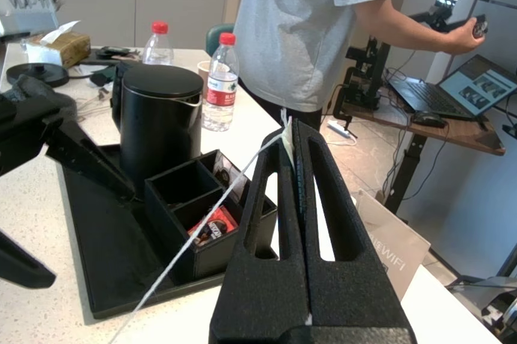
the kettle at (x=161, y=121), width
I'd say 12.1 cm.
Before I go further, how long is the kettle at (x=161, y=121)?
It comes to about 17.3 cm.
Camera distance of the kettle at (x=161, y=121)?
The camera is 55.3 cm from the kettle at (x=161, y=121).
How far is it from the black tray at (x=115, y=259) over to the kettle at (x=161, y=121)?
About 19.7 cm.
